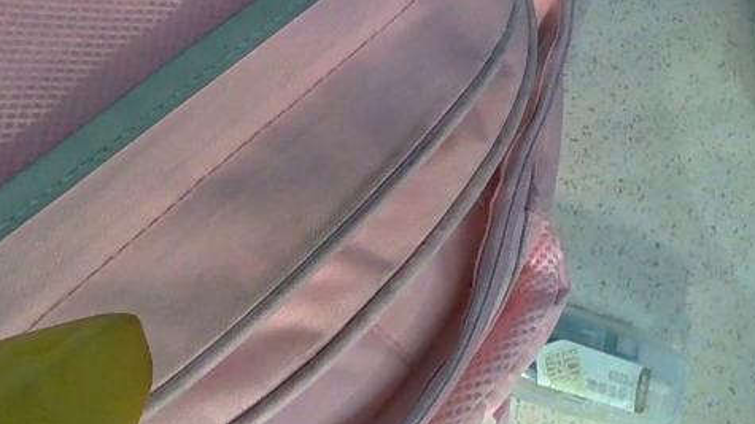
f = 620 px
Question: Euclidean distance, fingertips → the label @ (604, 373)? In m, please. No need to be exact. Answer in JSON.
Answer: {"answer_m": 0.23}

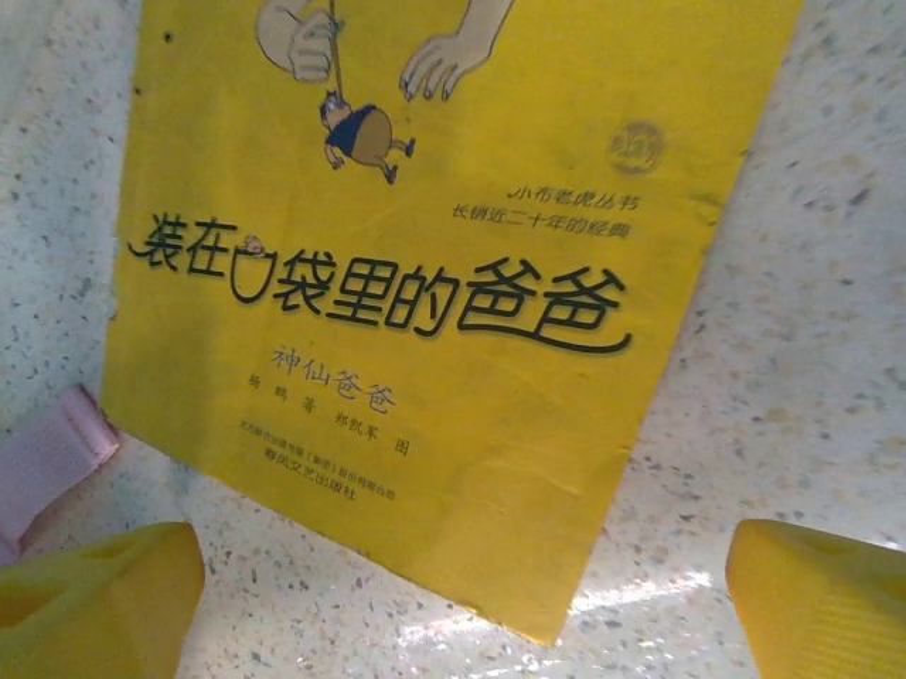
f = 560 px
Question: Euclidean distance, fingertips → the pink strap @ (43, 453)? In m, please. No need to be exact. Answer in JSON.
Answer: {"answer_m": 0.17}

